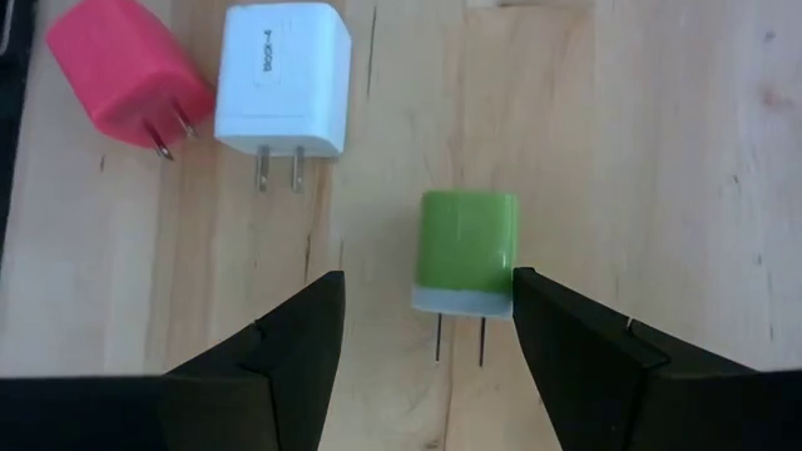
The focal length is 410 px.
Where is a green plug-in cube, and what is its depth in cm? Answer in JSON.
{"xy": [469, 219], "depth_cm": 12.3}
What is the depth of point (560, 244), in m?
0.146
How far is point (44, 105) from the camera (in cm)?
18.2
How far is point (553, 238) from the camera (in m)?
0.146
